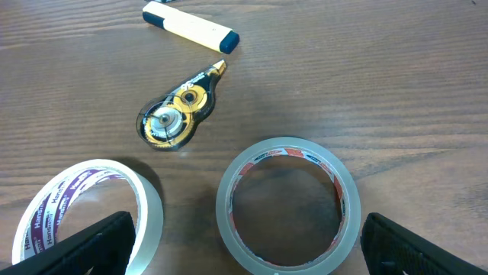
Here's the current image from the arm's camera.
Input: With the origin at the white roll at (100, 169) and x increasing to the left in the image, is the marker at (191, 25)'s x coordinate positive or negative?
Output: Negative.
Input: To push the white roll at (100, 169) away from the marker at (191, 25), should I put my hand on the left or right side of the white roll at (100, 169), as seen from the camera?
Output: Right.
